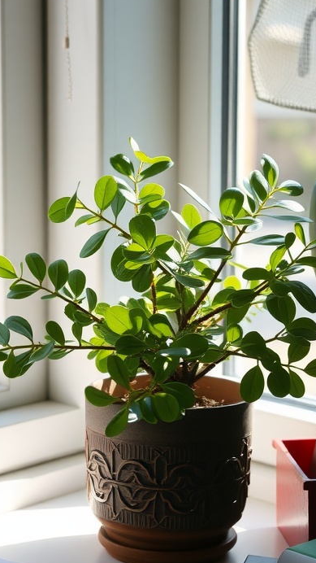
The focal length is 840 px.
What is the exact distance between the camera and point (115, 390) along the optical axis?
940 millimetres

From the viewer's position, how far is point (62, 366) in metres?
1.19

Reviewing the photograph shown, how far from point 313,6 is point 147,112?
32 centimetres

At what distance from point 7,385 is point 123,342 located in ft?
1.50

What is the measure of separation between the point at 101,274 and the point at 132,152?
174 millimetres

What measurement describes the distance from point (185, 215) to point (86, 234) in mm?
270

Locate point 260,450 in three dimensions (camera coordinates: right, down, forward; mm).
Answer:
(136, 223, 1127)

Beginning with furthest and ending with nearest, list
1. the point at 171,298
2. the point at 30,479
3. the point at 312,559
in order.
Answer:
the point at 30,479, the point at 171,298, the point at 312,559

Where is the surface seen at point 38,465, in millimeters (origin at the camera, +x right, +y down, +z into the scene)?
(-160, 246, 1127)

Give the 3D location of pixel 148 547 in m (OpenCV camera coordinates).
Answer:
(-0.01, 0.27, 0.87)

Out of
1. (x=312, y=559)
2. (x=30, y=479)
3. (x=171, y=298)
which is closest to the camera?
(x=312, y=559)

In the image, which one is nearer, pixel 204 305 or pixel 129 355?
pixel 129 355

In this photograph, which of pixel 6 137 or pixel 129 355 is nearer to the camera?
pixel 129 355

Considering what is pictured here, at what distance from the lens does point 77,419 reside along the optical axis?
3.84 ft

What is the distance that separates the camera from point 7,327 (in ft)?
2.66

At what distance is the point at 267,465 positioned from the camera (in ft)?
3.70

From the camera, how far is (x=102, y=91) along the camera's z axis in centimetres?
109

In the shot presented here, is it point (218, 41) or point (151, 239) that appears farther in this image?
point (218, 41)

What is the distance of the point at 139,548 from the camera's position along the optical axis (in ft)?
2.86

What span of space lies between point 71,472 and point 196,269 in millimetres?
370

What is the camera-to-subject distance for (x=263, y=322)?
1.26m

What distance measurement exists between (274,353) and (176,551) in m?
0.24

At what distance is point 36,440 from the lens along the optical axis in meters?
1.12
